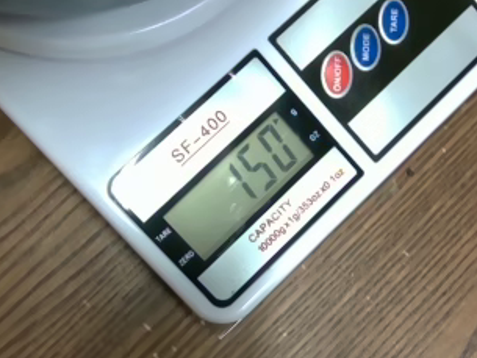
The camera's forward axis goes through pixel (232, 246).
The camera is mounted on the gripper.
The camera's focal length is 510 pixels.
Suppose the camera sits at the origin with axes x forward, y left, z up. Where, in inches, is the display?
(6.6, -0.4, 1.1)

